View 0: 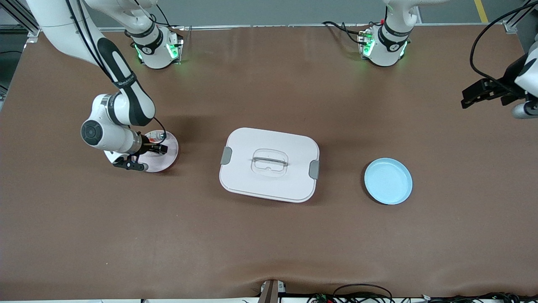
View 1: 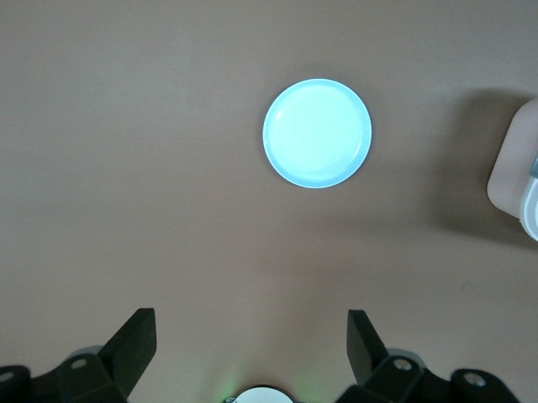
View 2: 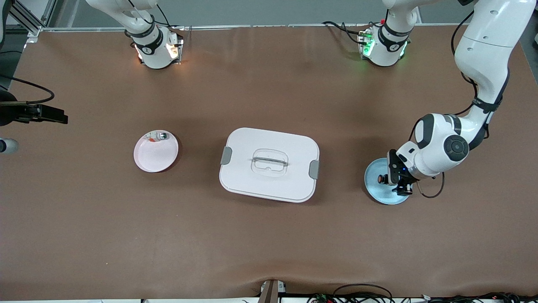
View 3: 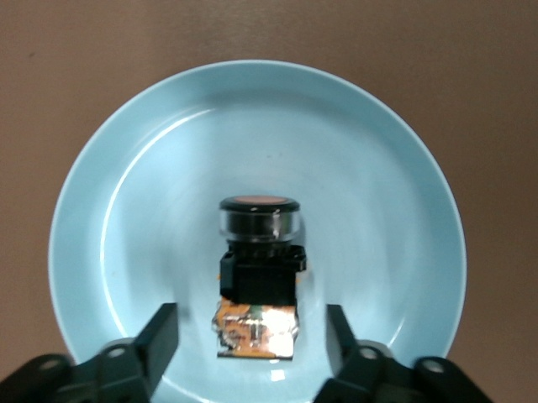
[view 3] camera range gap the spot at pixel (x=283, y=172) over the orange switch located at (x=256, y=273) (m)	0.025
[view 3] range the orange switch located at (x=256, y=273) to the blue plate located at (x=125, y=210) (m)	0.074
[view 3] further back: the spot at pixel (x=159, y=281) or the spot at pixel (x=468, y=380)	spot at pixel (x=159, y=281)
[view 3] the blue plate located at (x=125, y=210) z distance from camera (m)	0.157
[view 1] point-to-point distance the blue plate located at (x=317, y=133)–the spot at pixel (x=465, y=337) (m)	0.514
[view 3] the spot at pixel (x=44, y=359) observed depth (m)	0.102
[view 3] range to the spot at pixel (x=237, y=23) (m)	0.157
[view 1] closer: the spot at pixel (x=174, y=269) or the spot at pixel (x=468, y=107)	spot at pixel (x=468, y=107)
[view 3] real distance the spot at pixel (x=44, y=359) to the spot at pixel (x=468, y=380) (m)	0.131
